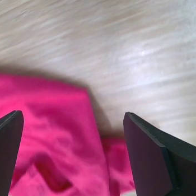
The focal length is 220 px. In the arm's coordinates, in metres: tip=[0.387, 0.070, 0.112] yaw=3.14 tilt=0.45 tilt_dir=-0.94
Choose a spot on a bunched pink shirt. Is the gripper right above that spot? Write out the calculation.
Bunched pink shirt: at (47, 118)
Going straight down, the gripper lands at: (99, 62)
Error right in the picture ≈ -0.054 m
Error up in the picture ≈ -0.068 m
Picture right, in the arm's axes = (cos(yaw), sin(yaw)) = (cos(3.14), sin(3.14)) = (-1.000, 0.002)
Picture up, in the arm's axes = (-sin(yaw), cos(yaw)) = (-0.002, -1.000)
Move = error right × picture right + error up × picture up = -0.054 × (-1.000, 0.002) + (-0.068) × (-0.002, -1.000) = (0.054, 0.068) m
Goal = tip + move = (0.387, 0.070) + (0.054, 0.068) = (0.441, 0.138) m
Distance to move = √(0.054² + 0.068²) = 0.087 m
Lined up (within 0.02 m)? 0.087 ≥ 0.02, so no
